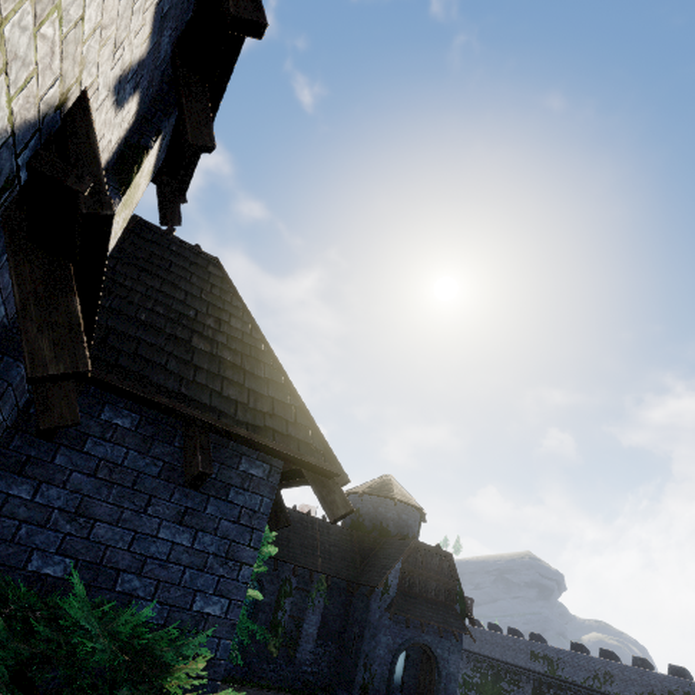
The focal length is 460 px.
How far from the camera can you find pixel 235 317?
21.6 ft

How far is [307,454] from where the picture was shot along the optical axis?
16.8 feet

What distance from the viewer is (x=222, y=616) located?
14.9 ft

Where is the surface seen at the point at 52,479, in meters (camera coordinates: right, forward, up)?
(-2.84, 4.15, -1.28)

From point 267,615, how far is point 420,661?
10821mm

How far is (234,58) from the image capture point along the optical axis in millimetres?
4512

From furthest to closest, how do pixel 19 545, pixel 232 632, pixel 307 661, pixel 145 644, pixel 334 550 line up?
pixel 334 550 > pixel 307 661 > pixel 232 632 > pixel 19 545 > pixel 145 644

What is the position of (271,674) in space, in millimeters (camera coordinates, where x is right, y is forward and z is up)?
(-4081, 22932, -17466)

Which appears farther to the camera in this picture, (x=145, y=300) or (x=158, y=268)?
(x=158, y=268)

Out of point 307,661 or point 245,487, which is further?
point 307,661

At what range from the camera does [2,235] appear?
8.44 ft

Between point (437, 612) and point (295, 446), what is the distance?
85.6 feet

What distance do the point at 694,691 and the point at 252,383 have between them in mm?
47005

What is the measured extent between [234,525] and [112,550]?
1246mm

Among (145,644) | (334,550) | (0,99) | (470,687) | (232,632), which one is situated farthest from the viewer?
(470,687)

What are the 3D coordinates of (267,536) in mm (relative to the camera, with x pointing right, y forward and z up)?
(-4151, 22528, -9741)

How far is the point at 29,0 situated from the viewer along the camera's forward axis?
4.78 ft

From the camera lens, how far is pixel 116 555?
4.21m

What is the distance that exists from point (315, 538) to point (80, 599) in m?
27.3

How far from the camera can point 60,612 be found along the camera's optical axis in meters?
3.15

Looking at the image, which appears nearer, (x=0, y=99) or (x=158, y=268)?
(x=0, y=99)

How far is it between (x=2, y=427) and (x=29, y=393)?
53 centimetres

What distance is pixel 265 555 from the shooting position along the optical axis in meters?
22.0
